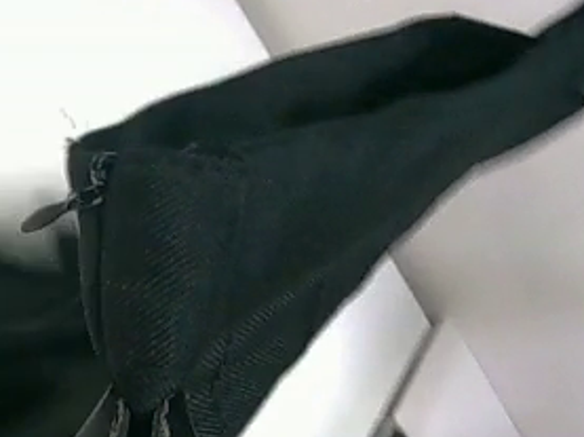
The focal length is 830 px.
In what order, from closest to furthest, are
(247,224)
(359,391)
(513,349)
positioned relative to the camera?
(247,224) < (359,391) < (513,349)

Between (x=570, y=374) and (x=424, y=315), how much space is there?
17.2 centimetres

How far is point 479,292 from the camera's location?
947 mm

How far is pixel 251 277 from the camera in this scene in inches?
6.74

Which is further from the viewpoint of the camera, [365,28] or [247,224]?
[365,28]

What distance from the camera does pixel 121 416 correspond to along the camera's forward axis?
0.400 feet

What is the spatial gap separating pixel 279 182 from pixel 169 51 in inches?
23.94

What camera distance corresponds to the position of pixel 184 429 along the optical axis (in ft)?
0.39

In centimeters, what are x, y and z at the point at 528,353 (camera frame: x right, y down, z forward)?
(26.2, 15.3, 95.9)

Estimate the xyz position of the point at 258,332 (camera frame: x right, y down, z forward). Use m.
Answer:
(-0.007, 0.025, 0.178)

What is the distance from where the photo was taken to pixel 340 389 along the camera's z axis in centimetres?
78.8

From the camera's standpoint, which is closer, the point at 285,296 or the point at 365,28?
the point at 285,296

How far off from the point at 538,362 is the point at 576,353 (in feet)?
0.14

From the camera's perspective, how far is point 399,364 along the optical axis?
880mm

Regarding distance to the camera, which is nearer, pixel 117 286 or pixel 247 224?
pixel 117 286

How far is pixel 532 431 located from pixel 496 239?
26.0 centimetres

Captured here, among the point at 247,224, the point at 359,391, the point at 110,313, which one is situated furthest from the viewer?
the point at 359,391

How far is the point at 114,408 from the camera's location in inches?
4.95

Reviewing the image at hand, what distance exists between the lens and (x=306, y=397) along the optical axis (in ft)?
2.46

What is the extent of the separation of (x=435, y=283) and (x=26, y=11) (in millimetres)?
542

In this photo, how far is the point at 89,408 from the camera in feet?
1.73

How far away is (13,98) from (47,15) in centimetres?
9.2

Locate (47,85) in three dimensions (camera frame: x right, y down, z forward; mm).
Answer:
(-190, -103, 637)
